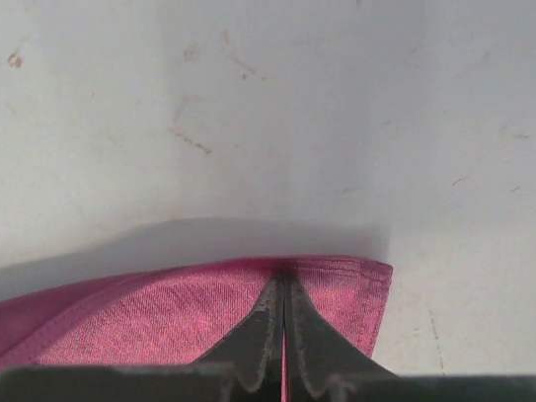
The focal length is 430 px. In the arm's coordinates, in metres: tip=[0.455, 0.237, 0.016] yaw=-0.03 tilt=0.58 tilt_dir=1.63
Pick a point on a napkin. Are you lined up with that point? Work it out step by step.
Napkin: pixel (154, 320)
Going straight down, the gripper lands at: (285, 281)
Error right in the picture ~ -0.047 m
Error up in the picture ~ -0.012 m
Picture right, in the arm's axes = (cos(yaw), sin(yaw)) = (cos(-0.03), sin(-0.03)) = (1.000, -0.030)
Picture up, in the arm's axes = (-sin(yaw), cos(yaw)) = (0.030, 1.000)
Move = error right * picture right + error up * picture up = -0.047 * (1.000, -0.030) + (-0.012) * (0.030, 1.000) = (-0.047, -0.011) m
Target = tip + move = (0.455, 0.237) + (-0.047, -0.011) = (0.408, 0.226) m
Length of the move = sqrt((-0.047)**2 + (-0.011)**2) = 0.048 m
Lined up (within 0.02 m)? 0.048 >= 0.02, so no
